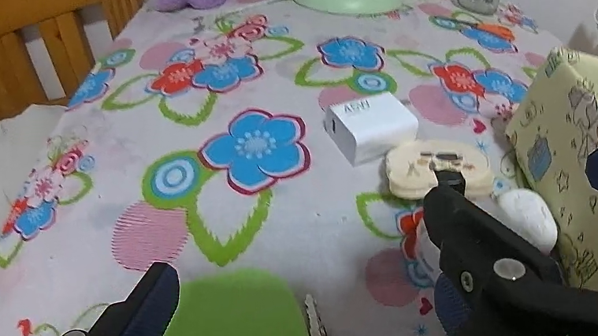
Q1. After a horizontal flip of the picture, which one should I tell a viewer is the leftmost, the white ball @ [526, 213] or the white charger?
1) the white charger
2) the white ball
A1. 2)

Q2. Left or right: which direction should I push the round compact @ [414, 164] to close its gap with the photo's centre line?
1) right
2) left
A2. 2)

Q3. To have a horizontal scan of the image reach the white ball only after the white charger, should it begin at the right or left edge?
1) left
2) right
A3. 1)

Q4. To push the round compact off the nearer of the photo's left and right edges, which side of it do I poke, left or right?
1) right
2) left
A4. 2)

